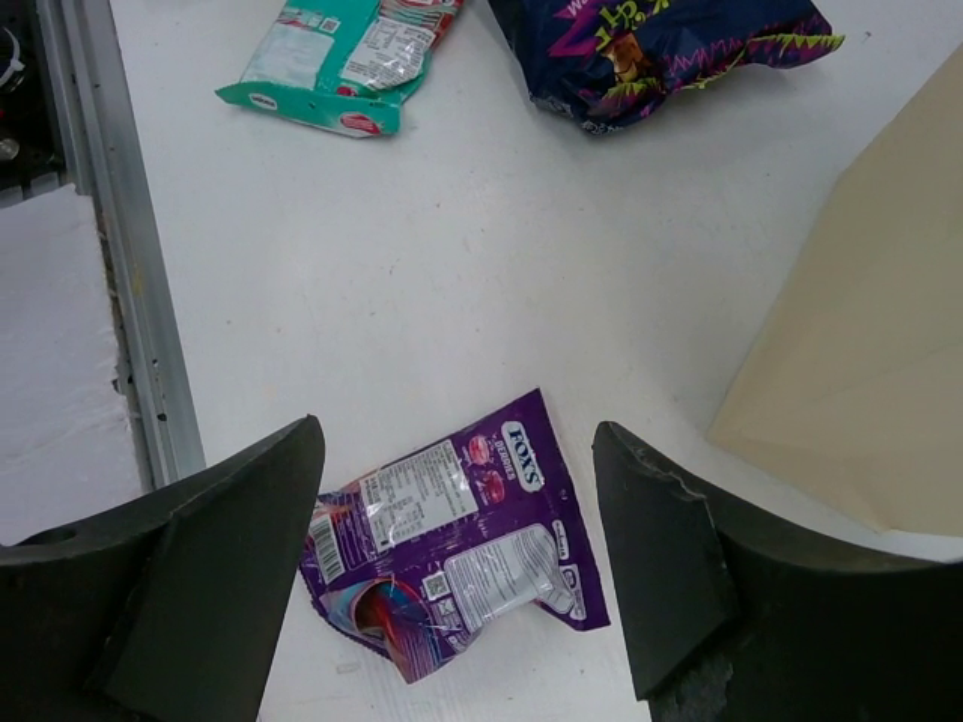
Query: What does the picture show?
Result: Two dark gripper fingers reach over a white surface with a purple Fox's packet between them, a teal packet and a dark blue packet farther away, a metal rail on the left and a beige panel-like object on the right.
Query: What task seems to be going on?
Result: The gripper seems to be about to pick up, or has just put down, a packet on a white surface.
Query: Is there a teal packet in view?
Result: Yes, a teal packet lies near the top of the photo.
Query: How far is the small purple packet at (452, 557) from my fingertips?
Result: 7.4 inches
Query: What side-to-side motion aligns the claw with the metal rail at (136, 301)?
Result: left: 9.8 inches
